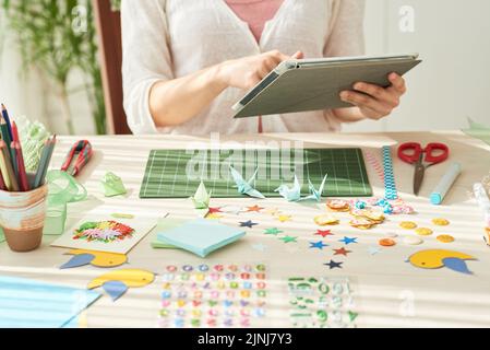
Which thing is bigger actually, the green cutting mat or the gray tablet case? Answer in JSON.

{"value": "green cutting mat"}

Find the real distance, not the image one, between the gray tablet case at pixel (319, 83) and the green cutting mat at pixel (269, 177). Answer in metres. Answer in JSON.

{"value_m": 0.14}

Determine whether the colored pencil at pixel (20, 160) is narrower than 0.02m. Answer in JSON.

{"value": true}

